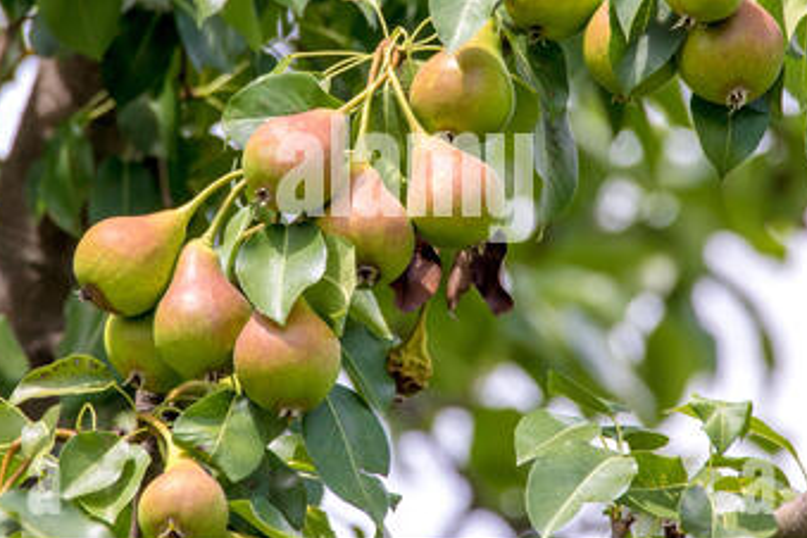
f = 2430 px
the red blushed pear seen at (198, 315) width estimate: 37 mm.
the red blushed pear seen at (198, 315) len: 55 mm.
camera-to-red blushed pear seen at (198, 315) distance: 976 mm.
